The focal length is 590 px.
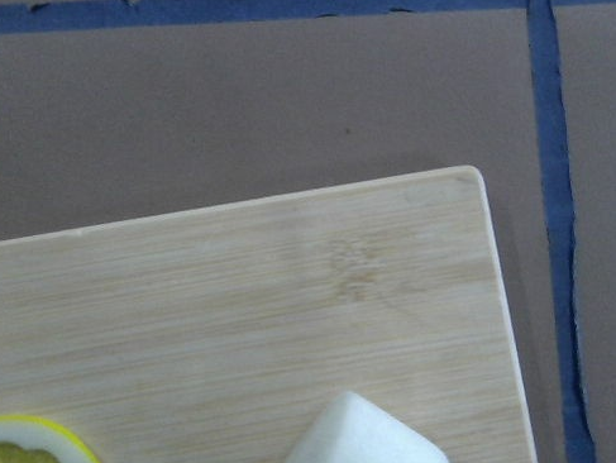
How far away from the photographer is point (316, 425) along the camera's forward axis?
0.499 feet

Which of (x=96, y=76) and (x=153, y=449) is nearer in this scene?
(x=153, y=449)

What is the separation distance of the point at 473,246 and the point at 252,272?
0.065 m

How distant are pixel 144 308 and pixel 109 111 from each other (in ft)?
0.213

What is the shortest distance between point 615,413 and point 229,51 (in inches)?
6.60

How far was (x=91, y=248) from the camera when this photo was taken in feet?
0.559

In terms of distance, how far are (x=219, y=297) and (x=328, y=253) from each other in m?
0.034

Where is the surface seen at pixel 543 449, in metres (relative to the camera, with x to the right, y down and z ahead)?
(0.073, 0.068, 0.184)

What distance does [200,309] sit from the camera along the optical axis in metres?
0.169

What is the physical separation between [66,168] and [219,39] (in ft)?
0.210

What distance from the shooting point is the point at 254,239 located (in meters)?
0.171

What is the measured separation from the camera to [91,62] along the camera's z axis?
18.8cm

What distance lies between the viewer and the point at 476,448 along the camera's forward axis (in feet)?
0.552

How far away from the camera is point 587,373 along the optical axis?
7.30 inches

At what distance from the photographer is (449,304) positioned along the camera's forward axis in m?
0.171

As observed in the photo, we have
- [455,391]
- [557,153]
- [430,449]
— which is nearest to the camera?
[430,449]

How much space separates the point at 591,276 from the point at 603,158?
38 millimetres

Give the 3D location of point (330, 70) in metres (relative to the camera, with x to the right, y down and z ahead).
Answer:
(0.007, -0.052, 0.190)

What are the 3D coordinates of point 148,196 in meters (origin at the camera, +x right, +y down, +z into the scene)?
(-0.050, -0.011, 0.186)

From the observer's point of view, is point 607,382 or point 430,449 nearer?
point 430,449

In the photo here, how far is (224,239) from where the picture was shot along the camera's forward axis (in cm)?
17.1

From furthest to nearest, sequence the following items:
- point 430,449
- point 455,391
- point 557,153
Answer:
point 557,153, point 455,391, point 430,449
